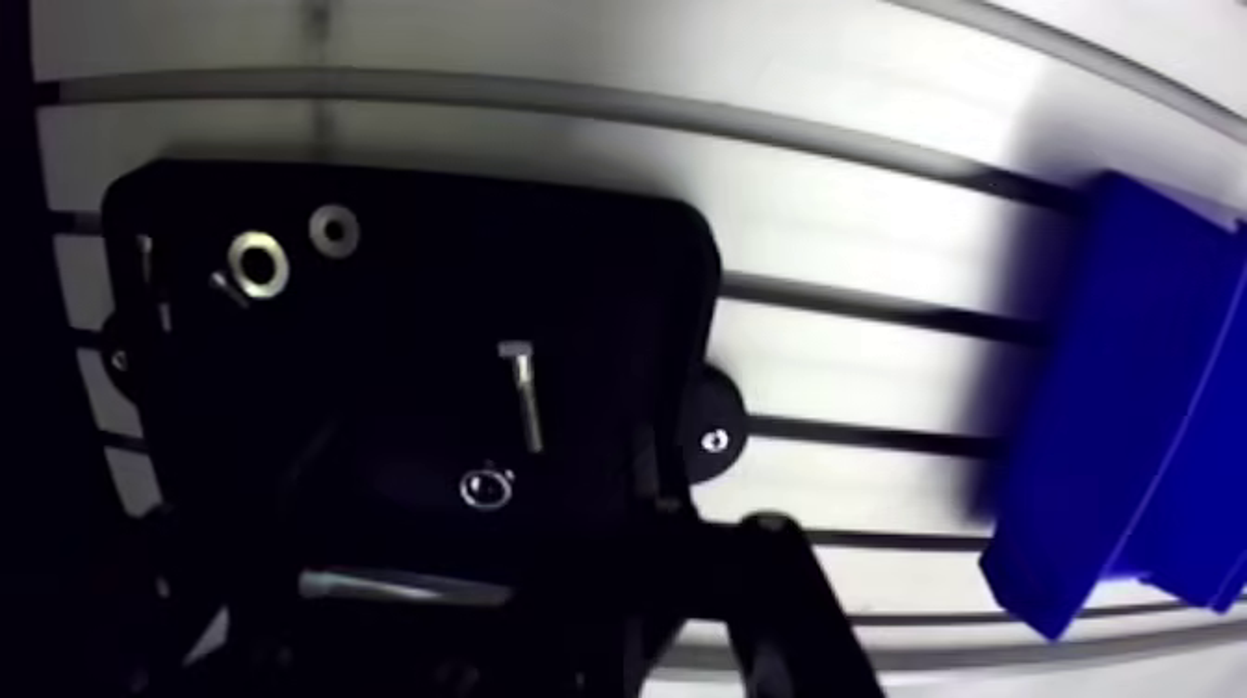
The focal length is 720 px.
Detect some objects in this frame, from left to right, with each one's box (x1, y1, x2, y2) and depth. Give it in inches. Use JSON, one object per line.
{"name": "metal washer", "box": [226, 230, 289, 299], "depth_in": 8.0}
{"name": "metal washer", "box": [308, 204, 360, 260], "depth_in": 8.1}
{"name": "metal bolt", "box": [497, 342, 544, 455], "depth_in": 8.1}
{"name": "blue plastic bin", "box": [982, 174, 1247, 639], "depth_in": 6.8}

